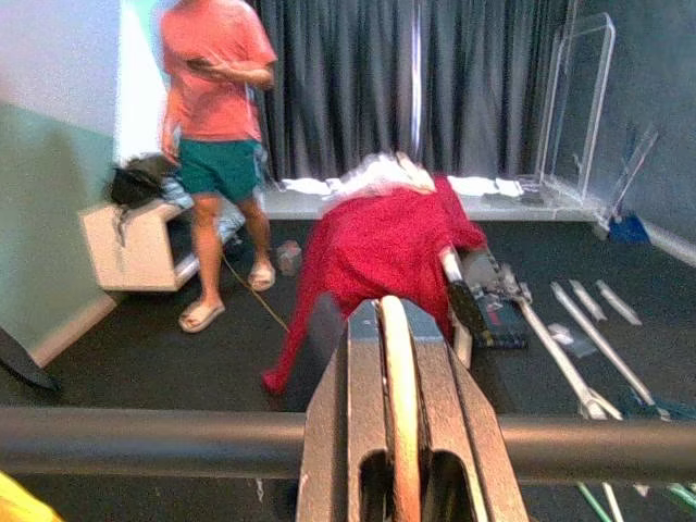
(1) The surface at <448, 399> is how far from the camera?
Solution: About 7.5 centimetres.
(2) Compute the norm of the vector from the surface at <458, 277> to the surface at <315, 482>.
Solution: About 111.6 centimetres.
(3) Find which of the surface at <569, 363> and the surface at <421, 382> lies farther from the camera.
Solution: The surface at <569, 363>.
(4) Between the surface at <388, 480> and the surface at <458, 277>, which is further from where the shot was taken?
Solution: The surface at <458, 277>.
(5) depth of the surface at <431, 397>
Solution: About 7.5 centimetres.
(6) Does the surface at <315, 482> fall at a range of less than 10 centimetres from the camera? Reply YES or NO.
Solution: YES.
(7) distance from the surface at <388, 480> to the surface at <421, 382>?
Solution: About 1.7 centimetres.
